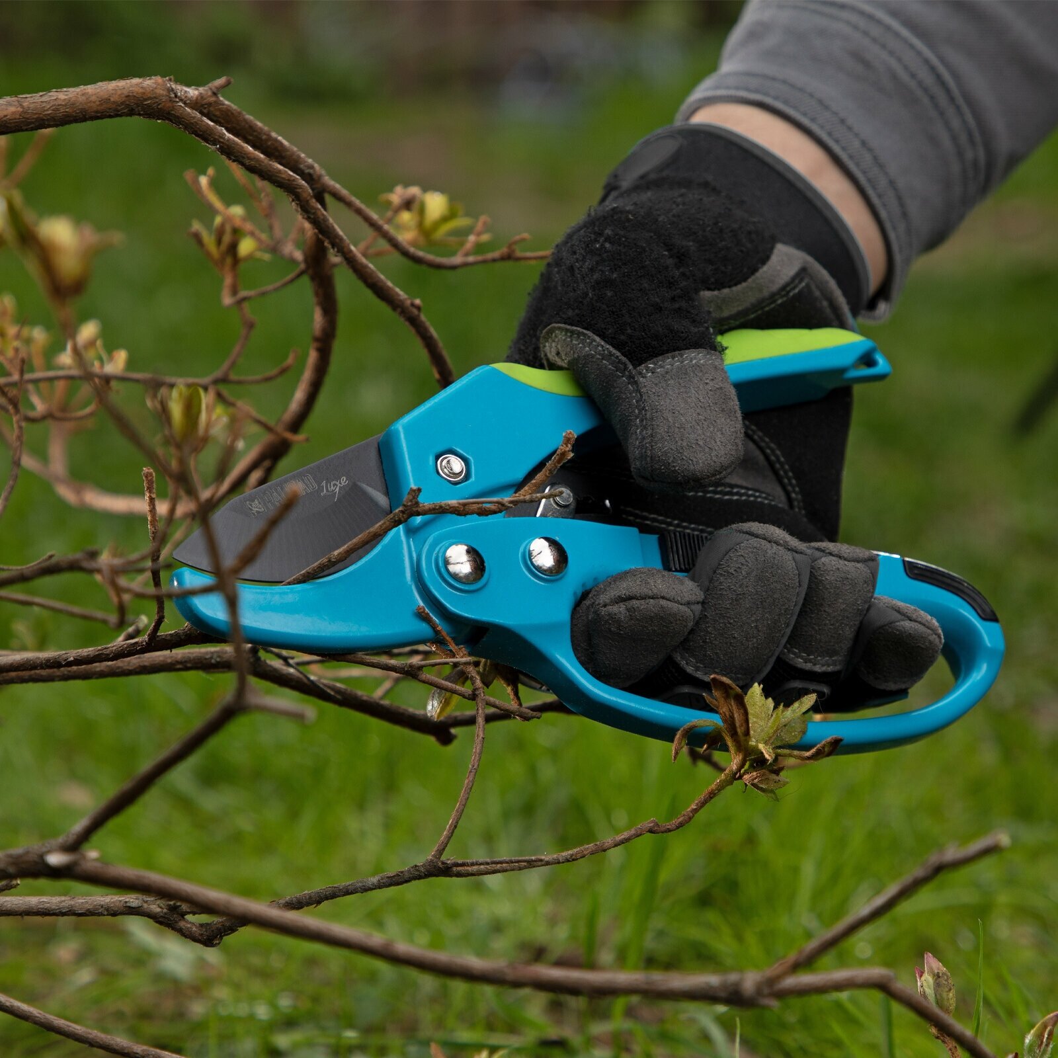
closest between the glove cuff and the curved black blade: The curved black blade
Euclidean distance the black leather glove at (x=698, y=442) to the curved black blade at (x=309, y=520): 4 inches
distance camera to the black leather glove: 16 inches
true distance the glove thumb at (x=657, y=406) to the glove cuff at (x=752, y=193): 5 inches
